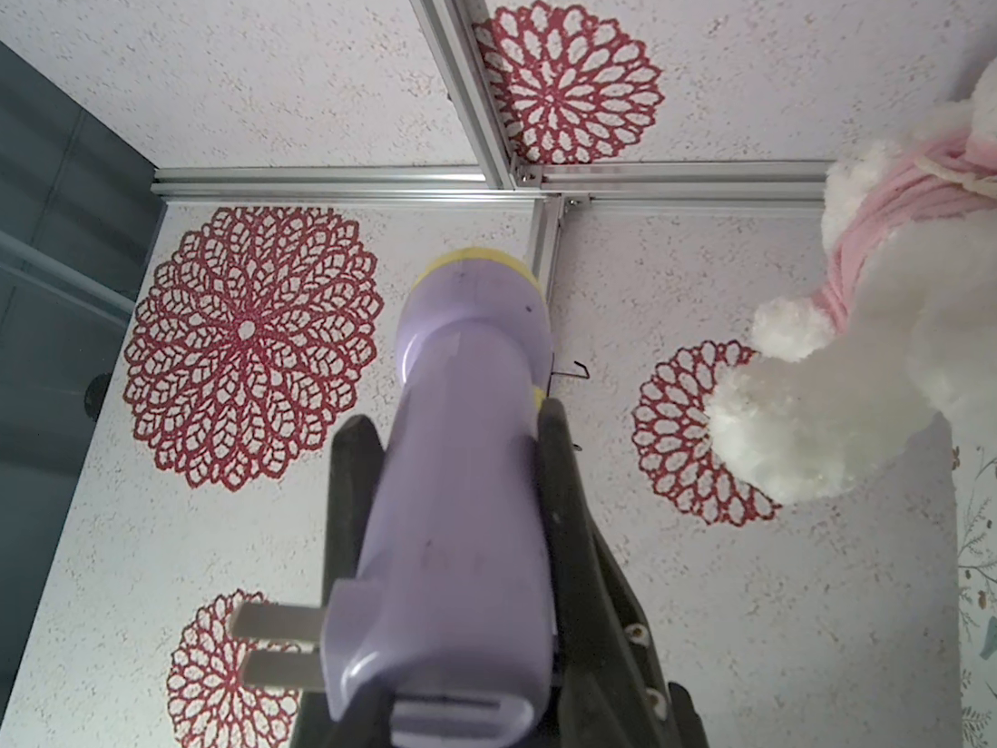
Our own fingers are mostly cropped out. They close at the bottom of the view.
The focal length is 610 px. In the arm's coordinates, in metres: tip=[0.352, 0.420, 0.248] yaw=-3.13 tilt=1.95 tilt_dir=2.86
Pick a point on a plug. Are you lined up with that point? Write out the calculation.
Plug: pixel (290, 623)
Where the gripper would land if lowered vertically: (480, 718)
Offset right in the image: about -0.002 m
Offset up in the image: about -0.008 m (as if seen from straight overhead; perspective puts the point's pixel above the landing spot)
Image right, in the arm's axes = (cos(yaw), sin(yaw)) = (cos(-3.13), sin(-3.13)) = (-1.000, -0.012)
Image up, in the arm's axes = (-sin(yaw), cos(yaw)) = (0.012, -1.000)
Move = offset right * image right + offset up * image up = -0.002 * (-1.000, -0.012) + (-0.008) * (0.012, -1.000) = (0.002, 0.008) m
Target = tip + move = (0.352, 0.420) + (0.002, 0.008) = (0.354, 0.428) m
Distance to move = sqrt(0.002^2 + 0.008^2) = 0.008 m
Lined up (within 0.02 m)? 0.008 < 0.02, so yes
